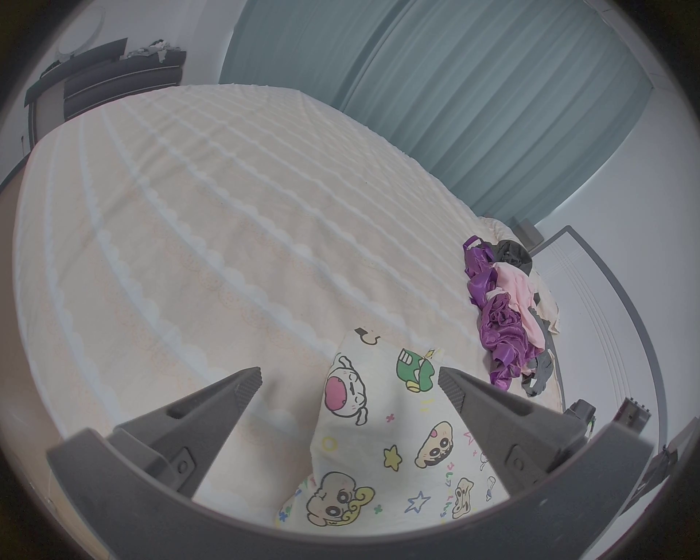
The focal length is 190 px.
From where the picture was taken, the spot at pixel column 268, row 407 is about 0.124 metres away.
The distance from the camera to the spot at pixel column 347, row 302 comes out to 0.214 metres.
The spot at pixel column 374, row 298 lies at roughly 0.236 metres from the camera.
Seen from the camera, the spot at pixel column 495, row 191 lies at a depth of 1.115 metres.
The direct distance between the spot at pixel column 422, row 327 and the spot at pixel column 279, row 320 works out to 0.187 metres.
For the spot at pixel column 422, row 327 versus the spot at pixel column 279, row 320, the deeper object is the spot at pixel column 422, row 327.
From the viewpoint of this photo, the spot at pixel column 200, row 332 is 0.126 metres away.
